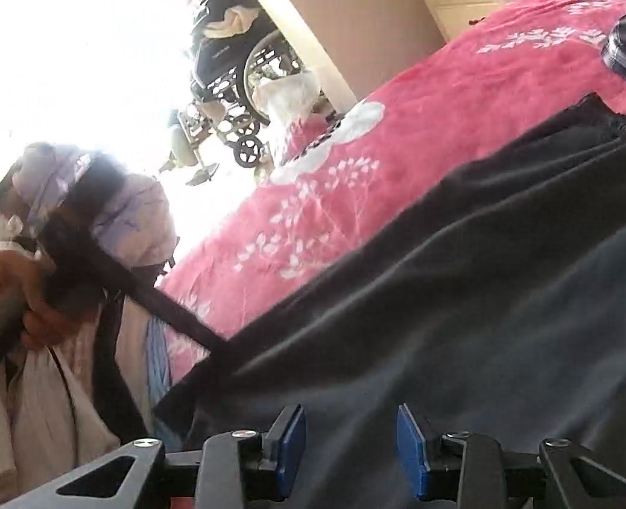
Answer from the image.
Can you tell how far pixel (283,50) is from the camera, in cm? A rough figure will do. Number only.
166
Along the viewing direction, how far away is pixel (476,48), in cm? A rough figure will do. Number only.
57
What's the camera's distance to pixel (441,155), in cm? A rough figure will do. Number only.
45
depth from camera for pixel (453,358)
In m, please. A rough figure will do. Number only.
0.28
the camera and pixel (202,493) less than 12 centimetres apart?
yes
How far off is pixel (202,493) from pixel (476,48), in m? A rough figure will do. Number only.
0.66
